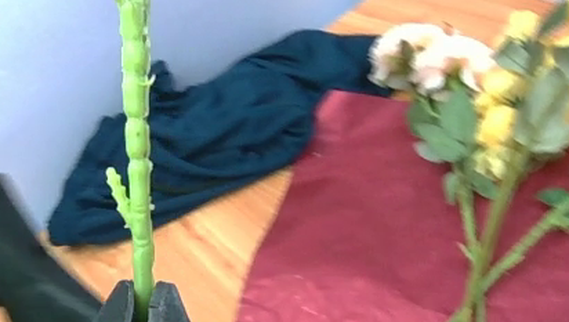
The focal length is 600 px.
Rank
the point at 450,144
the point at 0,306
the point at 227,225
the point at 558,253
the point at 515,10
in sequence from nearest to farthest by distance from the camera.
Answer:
the point at 0,306, the point at 558,253, the point at 450,144, the point at 227,225, the point at 515,10

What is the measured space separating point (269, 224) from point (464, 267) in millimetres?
172

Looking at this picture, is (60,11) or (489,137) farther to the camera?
(60,11)

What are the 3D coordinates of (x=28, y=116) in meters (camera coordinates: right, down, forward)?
(-0.288, -0.052, 0.639)

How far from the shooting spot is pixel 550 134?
0.513 m

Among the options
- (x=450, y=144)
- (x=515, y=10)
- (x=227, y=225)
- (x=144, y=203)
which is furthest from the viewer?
(x=515, y=10)

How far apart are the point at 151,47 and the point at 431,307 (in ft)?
1.415

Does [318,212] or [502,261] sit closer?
[502,261]

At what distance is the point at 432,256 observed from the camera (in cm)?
50.1

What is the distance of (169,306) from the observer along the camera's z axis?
11.8 cm

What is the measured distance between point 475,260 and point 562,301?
0.202ft

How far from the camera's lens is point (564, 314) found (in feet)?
1.449

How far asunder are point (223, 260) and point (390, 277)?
15.7 centimetres

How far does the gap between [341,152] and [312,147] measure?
0.030 metres

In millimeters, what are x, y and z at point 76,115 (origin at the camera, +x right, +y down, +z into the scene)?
(-243, -55, 674)

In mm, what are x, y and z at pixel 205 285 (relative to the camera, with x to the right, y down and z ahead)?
(-74, 115, 541)

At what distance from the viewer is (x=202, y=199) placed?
61.7 centimetres

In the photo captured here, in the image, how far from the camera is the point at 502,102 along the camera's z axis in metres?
0.559

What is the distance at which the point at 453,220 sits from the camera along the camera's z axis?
524 mm

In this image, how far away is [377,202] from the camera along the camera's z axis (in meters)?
0.561

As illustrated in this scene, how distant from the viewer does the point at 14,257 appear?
0.200 metres

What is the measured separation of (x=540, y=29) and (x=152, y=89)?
37.8 cm

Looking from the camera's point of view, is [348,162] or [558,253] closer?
[558,253]
